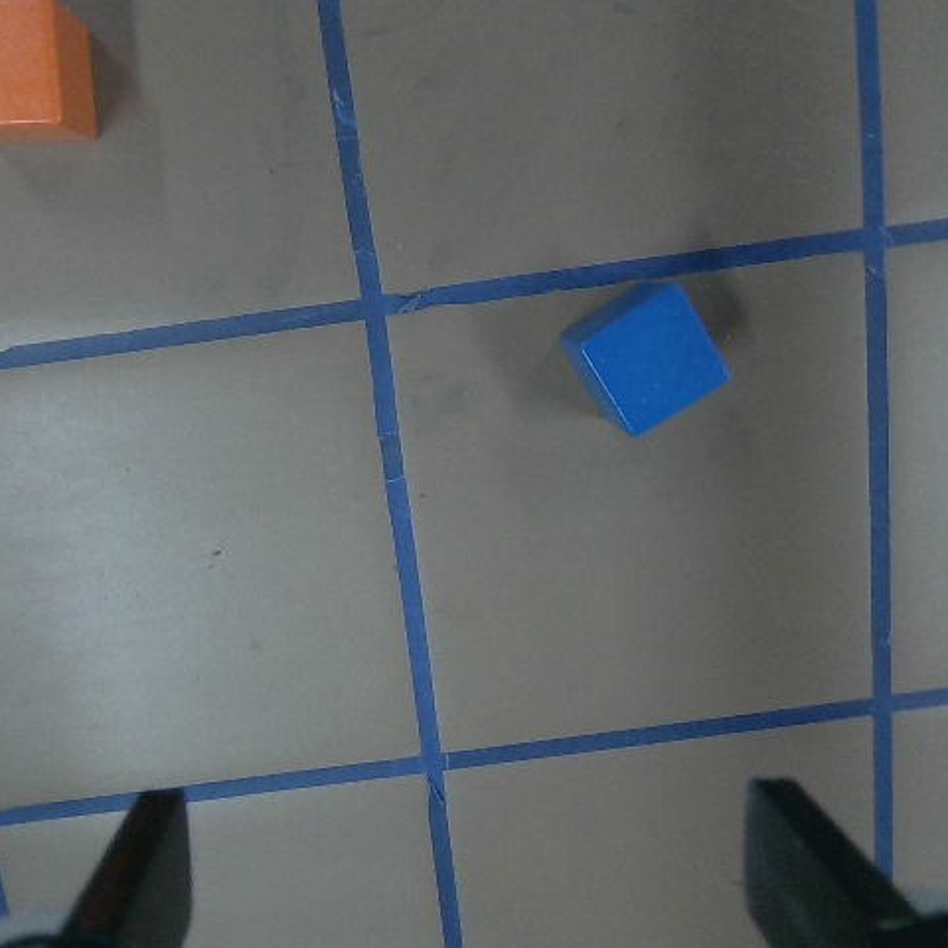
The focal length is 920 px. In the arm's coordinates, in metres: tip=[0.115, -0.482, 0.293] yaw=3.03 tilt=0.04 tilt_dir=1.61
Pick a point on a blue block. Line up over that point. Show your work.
Blue block: at (646, 356)
Where the gripper would land: (415, 502)
Error right in the picture ~ 0.099 m
Error up in the picture ~ 0.070 m
Picture right, in the arm's axes = (cos(yaw), sin(yaw)) = (cos(3.03), sin(3.03)) = (-0.994, 0.111)
Picture up, in the arm's axes = (-sin(yaw), cos(yaw)) = (-0.111, -0.994)
Move = error right * picture right + error up * picture up = 0.099 * (-0.994, 0.111) + 0.070 * (-0.111, -0.994) = (-0.106, -0.059) m
Goal = tip + move = (0.115, -0.482) + (-0.106, -0.059) = (0.009, -0.541) m
Distance to move = sqrt((-0.106)**2 + (-0.059)**2) = 0.121 m
Lined up before moving (within 0.02 m)? 0.121 >= 0.02, so no
